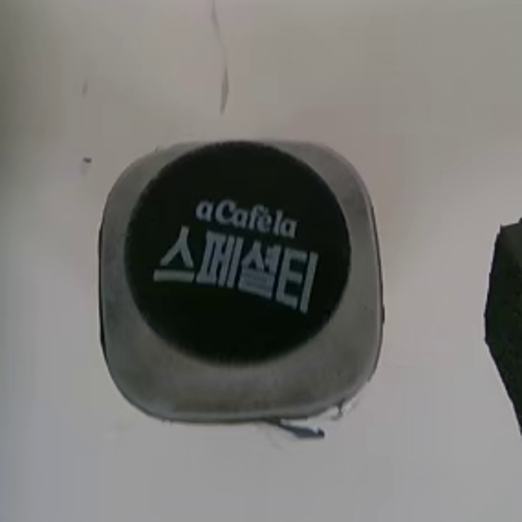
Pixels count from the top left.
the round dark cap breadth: 3.8 cm
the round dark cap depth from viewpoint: 12.0 cm
